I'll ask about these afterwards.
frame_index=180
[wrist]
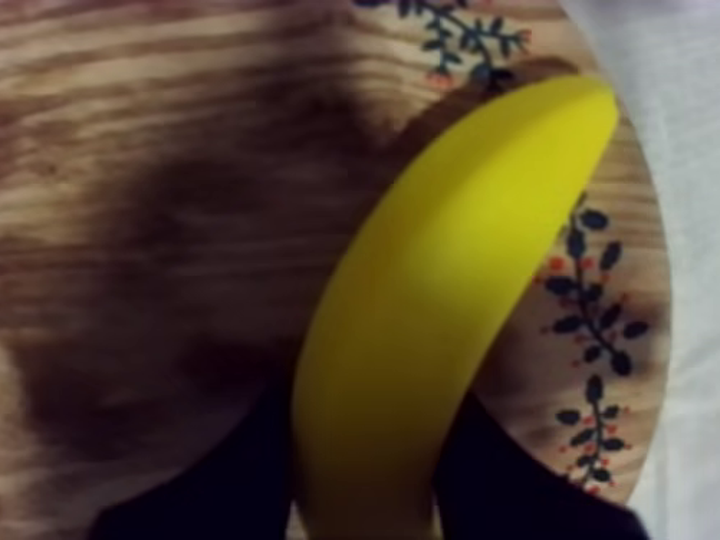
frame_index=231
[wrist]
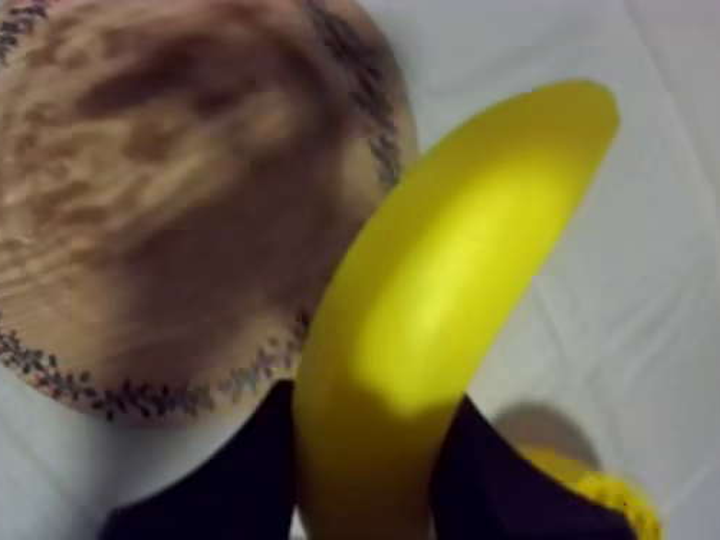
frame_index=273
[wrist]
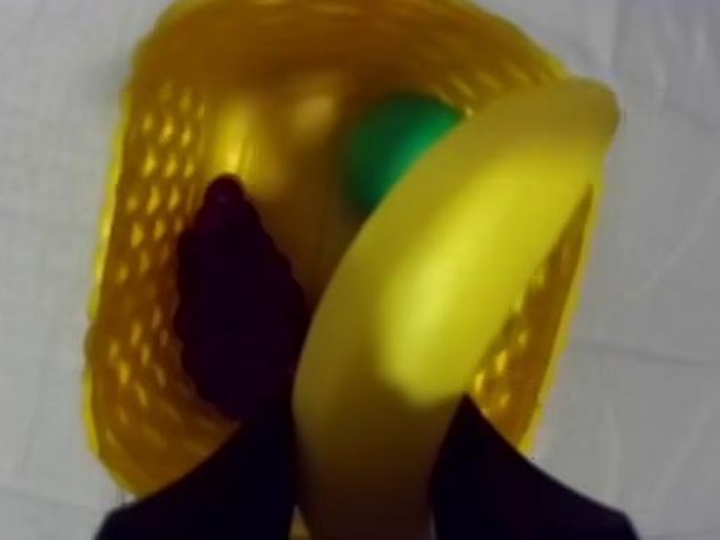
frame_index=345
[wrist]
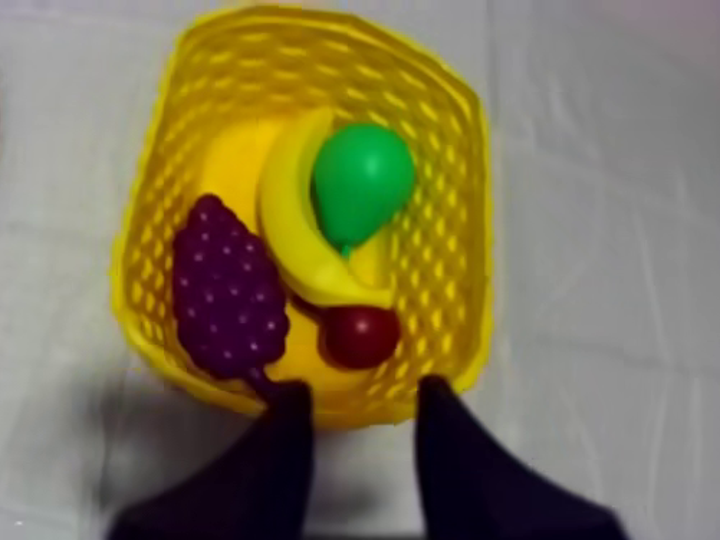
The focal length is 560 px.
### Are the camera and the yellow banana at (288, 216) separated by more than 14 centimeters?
Yes.

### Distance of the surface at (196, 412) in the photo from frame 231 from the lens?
The surface at (196, 412) in the photo from frame 231 sits about 31.6 centimeters away.

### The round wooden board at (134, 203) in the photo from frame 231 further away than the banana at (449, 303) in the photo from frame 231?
Yes.

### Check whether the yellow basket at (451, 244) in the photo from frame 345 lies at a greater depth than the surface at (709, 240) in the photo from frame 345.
No.

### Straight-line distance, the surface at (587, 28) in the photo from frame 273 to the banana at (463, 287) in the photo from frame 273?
Close to 28.3 centimeters.

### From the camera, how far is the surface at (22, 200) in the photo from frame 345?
Looks like 30.8 centimeters.

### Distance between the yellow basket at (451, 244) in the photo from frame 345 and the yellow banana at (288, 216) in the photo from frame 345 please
roughly 9.5 centimeters

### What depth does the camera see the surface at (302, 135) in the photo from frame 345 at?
34.7 centimeters or so.

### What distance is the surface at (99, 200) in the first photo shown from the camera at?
Estimated at 10.9 centimeters.

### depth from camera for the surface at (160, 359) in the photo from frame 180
I'd say 12.3 centimeters.

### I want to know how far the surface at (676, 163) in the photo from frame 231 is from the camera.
Looks like 39.9 centimeters.

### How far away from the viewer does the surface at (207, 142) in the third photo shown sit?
26.0 centimeters from the camera.

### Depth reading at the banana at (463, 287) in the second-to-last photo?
8.9 centimeters or so.

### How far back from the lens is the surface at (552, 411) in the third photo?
About 33.8 centimeters from the camera.

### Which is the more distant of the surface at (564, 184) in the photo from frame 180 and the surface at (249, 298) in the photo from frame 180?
The surface at (249, 298) in the photo from frame 180 is more distant.

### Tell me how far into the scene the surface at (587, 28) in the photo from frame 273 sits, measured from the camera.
It's roughly 29.6 centimeters from the lens.

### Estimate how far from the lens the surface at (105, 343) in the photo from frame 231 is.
Somewhere near 30.4 centimeters.

